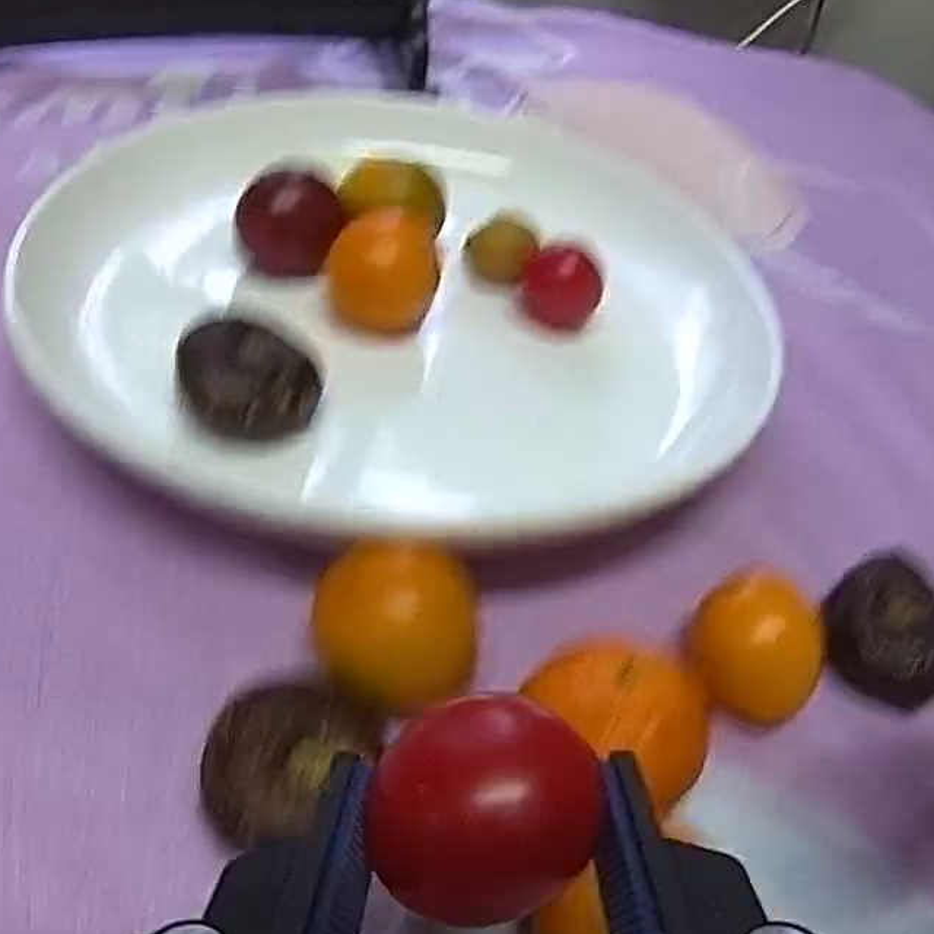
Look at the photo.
If someone denied that the tomato at pixel (489, 800) is nearer the camera than the dark wrinkled purple fruit at pixel (895, 642), would they be wrong or right?
wrong

Is this statement false or true: the tomato at pixel (489, 800) is not to the right of the dark wrinkled purple fruit at pixel (895, 642)?
true

To drag the dark wrinkled purple fruit at pixel (895, 642) away from the centre of the photo, which way should it be pulled, left or right?
right

Lowering the maximum range of a depth filter until one of the tomato at pixel (489, 800) or the dark wrinkled purple fruit at pixel (895, 642) is dropped, which goes first?
the dark wrinkled purple fruit

